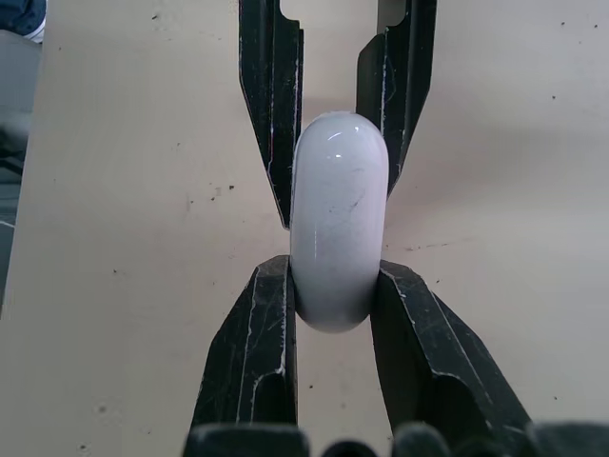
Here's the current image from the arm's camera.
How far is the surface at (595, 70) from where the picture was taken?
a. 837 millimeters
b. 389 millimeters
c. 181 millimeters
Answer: c
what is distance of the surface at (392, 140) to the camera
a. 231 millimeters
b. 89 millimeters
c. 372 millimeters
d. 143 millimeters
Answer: b
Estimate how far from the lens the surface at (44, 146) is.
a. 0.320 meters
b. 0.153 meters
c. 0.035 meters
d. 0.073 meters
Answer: b
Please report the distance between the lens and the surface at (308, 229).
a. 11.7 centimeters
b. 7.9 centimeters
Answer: b
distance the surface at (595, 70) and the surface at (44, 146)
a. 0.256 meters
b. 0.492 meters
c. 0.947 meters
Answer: a
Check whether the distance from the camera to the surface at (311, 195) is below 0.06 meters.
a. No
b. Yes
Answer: a
